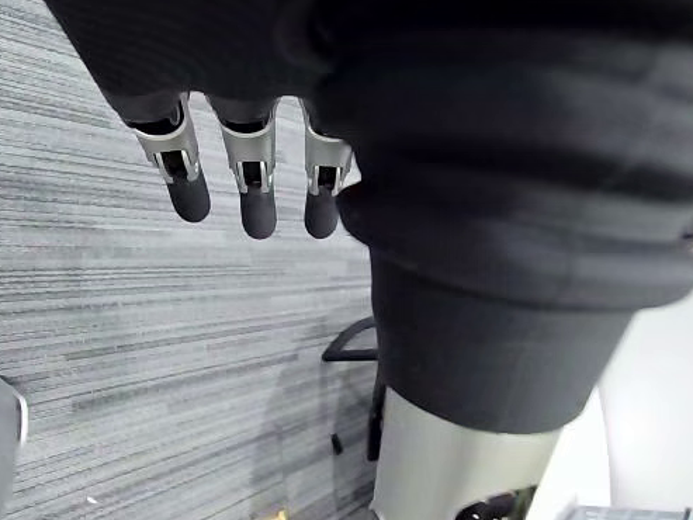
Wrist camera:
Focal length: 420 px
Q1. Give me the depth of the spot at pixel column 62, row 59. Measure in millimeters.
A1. 583 millimeters, roughly.

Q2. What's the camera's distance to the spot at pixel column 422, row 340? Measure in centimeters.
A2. It's 6.4 centimeters away.

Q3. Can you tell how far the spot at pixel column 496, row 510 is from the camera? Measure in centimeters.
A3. It's about 8.0 centimeters away.

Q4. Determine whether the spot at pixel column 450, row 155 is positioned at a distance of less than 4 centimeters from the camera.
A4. Nope.

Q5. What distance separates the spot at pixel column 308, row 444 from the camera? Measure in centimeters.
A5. About 79.1 centimeters from the camera.

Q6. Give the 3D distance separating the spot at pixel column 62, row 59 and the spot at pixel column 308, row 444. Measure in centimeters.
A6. I'd say 72.6 centimeters.

